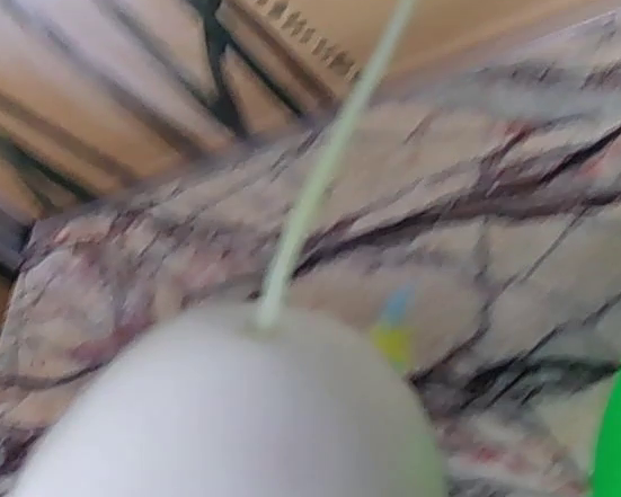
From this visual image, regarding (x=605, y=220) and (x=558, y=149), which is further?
(x=558, y=149)

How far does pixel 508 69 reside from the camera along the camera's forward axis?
449 mm

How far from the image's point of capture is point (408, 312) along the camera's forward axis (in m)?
0.41

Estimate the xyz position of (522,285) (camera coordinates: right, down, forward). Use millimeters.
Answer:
(108, 20, 375)

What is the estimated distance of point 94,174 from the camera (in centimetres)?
65.7

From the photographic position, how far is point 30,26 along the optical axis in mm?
506

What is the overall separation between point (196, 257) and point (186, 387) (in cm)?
47.0

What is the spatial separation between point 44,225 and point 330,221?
33.0cm

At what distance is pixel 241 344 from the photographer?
0.230 ft

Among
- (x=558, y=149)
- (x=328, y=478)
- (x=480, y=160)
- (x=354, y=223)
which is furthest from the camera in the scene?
(x=354, y=223)

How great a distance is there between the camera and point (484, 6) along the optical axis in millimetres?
468

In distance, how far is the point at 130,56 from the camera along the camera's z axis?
52.8 centimetres

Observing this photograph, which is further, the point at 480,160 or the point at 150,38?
the point at 150,38

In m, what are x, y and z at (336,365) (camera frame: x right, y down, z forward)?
(0.003, 0.011, 0.072)

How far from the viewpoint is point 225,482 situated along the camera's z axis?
61mm

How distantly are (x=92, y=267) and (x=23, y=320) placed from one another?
88 mm

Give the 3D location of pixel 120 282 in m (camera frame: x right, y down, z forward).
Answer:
(-0.144, 0.027, 0.569)

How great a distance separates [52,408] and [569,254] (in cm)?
38.0

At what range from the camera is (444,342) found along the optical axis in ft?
1.26

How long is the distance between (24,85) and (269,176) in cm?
21.4

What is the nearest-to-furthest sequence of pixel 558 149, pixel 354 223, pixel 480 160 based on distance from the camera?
pixel 558 149 → pixel 480 160 → pixel 354 223

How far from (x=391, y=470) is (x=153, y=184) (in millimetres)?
564

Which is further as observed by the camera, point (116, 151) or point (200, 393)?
point (116, 151)
